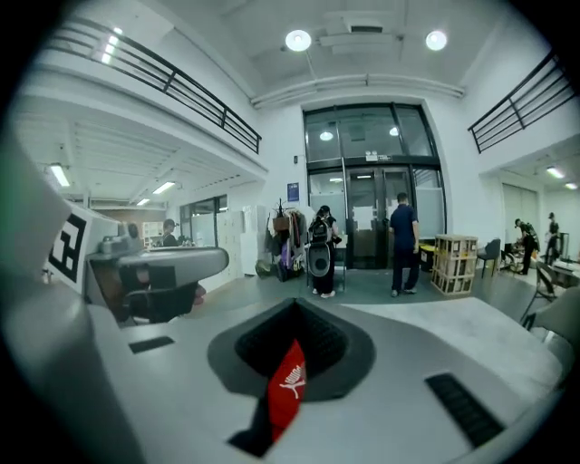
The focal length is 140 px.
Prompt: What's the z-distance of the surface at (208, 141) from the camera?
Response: 171.3 cm

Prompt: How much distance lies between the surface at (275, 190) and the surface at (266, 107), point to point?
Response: 265.8 cm

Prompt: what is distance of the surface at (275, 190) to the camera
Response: 331.8 cm

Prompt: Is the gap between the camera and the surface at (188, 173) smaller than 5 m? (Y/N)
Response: Y

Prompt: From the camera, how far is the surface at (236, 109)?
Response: 252.4 cm

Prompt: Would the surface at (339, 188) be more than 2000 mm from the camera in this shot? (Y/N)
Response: Y

